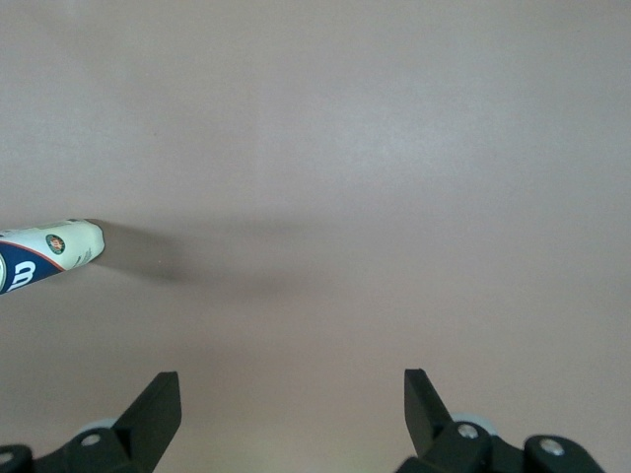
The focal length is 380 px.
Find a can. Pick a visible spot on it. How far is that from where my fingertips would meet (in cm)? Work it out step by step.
Where the fingertips would meet: pixel (292, 376), depth ≈ 16.4 cm
Can: pixel (35, 253), depth ≈ 46.7 cm
Forward = object depth - fingertip depth = 46.7 - 16.4 = 30.3 cm
Right of the fingertips ≈ -33.7 cm
Down from the fingertips ≈ -4.0 cm
Distance = sqrt(forward^2 + right^2 + down^2) = sqrt(30.3^2 + (-33.7)^2 + (-4.0)^2) = 45.5 cm
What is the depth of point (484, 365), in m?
0.635
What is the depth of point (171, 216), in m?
0.607
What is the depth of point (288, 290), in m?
0.623
